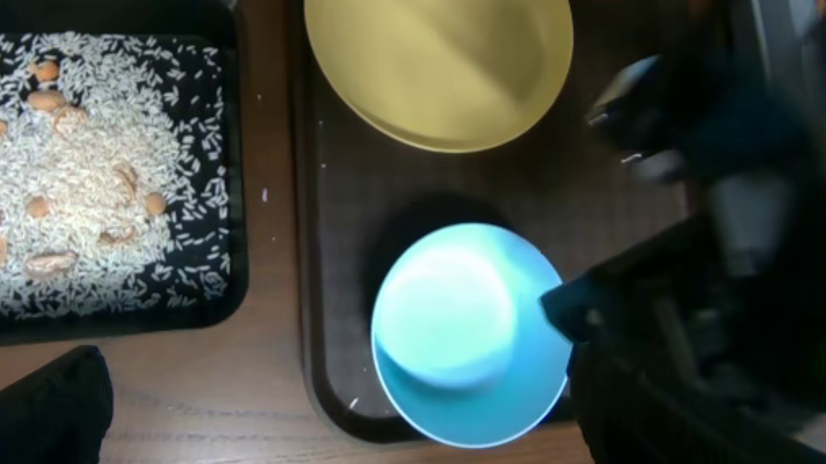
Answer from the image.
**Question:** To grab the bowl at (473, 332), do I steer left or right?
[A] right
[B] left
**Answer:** A

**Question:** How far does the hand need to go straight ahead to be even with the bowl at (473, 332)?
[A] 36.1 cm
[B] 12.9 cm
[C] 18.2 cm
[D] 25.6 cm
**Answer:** C

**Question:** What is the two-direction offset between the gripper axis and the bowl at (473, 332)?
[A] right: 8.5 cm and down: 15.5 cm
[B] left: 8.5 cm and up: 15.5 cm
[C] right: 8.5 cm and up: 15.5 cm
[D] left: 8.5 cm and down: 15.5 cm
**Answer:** A

